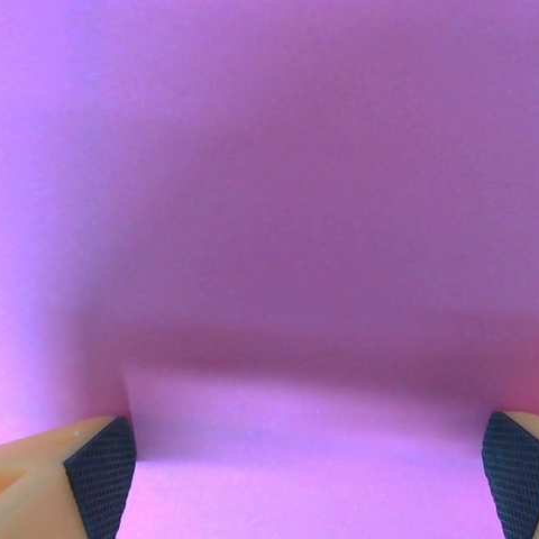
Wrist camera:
Input: How far must the end effector move forward until its tips are level with the pink sheet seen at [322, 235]? Report lengths in centimeters. Number only.
Output: 0.9
Input: What vertical offset, in the gripper frame, lies between the pink sheet and the gripper's approach axis? Report lengths in centimeters. Number only. Count up as positive.
Output: 4.2
